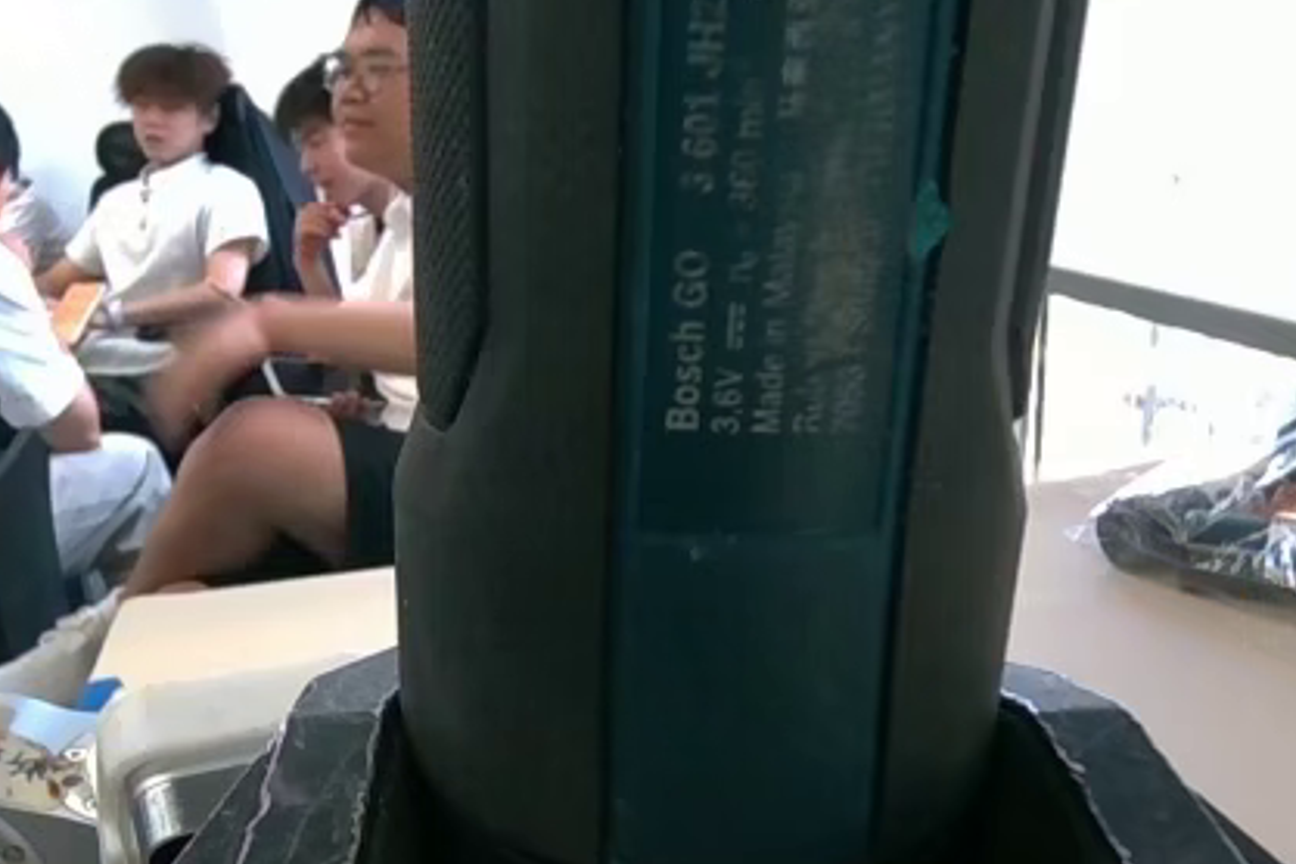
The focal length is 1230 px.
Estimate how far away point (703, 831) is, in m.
0.067
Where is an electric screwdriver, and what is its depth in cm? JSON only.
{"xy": [750, 51], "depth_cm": 5.6}
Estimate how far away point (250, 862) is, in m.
0.064
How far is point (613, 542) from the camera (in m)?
0.062
